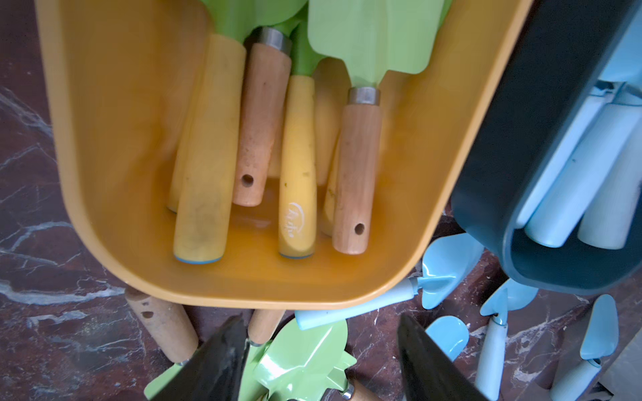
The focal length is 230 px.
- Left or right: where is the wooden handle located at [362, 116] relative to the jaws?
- Right, judging by the image.
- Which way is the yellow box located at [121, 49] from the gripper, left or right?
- Left!
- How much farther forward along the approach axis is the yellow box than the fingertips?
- 0.043 meters or so.
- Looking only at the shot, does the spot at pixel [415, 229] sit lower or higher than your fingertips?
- The spot at pixel [415, 229] is higher in the shot.
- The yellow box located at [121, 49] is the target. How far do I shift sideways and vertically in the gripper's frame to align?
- You'd move 0.079 meters left and 0.098 meters up.
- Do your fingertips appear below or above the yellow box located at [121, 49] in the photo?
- The fingertips appear below the yellow box located at [121, 49] in the photo.
